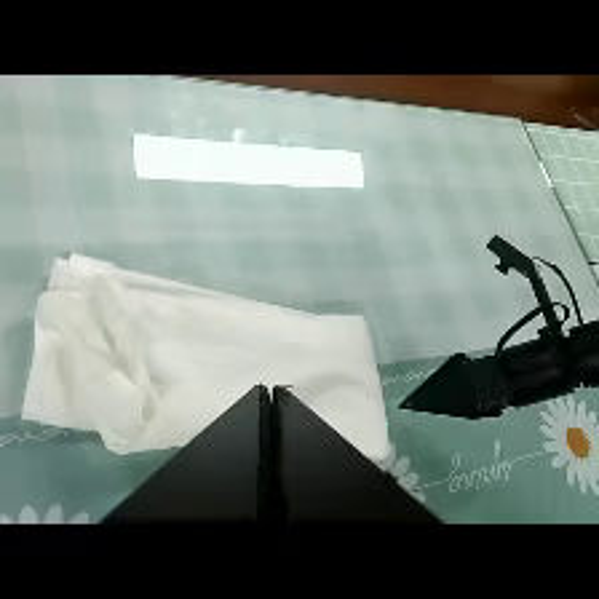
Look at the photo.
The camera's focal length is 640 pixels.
Prompt: What distance separates the surface at (x=124, y=110) from the surface at (x=300, y=180)? Reply in plain English.
Response: The straight-line distance between the surface at (x=124, y=110) and the surface at (x=300, y=180) is 21.0 centimeters.

Prompt: Let me check the distance from the surface at (x=402, y=255) to the surface at (x=121, y=260). Reply in plain English.
Response: A string stretched from the surface at (x=402, y=255) to the surface at (x=121, y=260) would measure 34.0 centimeters.

Prompt: Which one is more distant from the lens: the surface at (x=402, y=255) or the surface at (x=191, y=258)? Reply in plain English.
Response: Between the surface at (x=191, y=258) and the surface at (x=402, y=255), the one that lies farther from the camera is the surface at (x=402, y=255).

